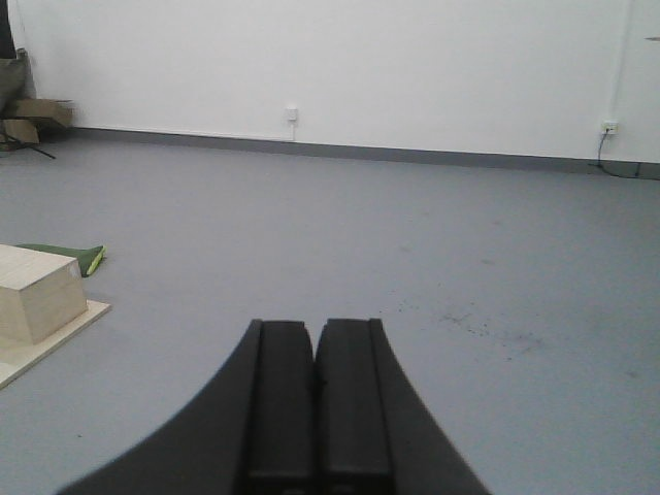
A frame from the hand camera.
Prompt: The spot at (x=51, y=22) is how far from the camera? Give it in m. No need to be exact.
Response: About 4.0 m.

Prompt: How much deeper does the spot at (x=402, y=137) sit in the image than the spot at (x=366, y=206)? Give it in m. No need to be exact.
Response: About 0.7 m.

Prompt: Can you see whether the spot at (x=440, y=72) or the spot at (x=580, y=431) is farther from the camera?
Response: The spot at (x=440, y=72).

